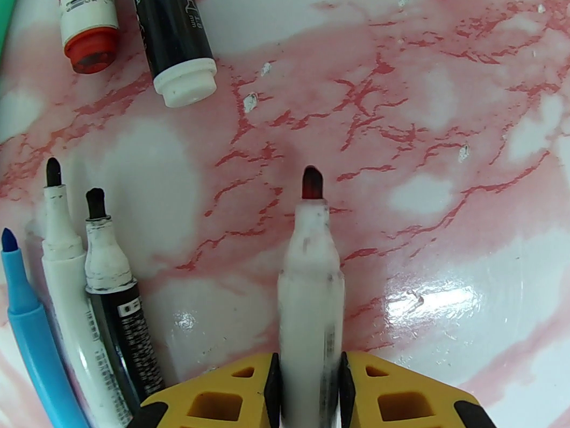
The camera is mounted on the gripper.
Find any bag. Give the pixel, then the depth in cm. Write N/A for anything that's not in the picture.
N/A
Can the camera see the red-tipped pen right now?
Yes
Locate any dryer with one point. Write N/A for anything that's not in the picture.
N/A
